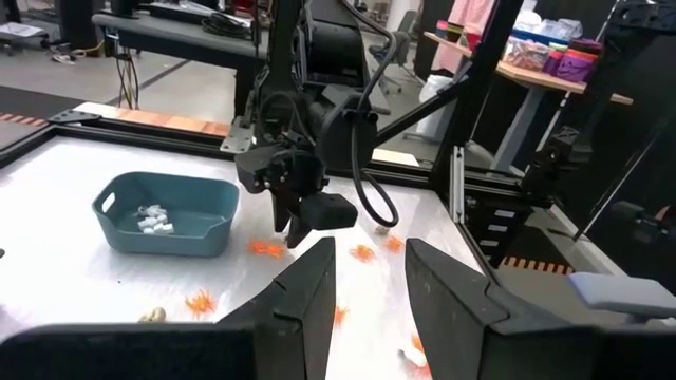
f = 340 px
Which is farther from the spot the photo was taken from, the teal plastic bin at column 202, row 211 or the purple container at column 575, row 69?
purple container
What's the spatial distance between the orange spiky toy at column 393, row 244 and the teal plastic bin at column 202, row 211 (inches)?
11.3
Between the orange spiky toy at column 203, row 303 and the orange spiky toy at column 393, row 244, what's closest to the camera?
orange spiky toy at column 203, row 303
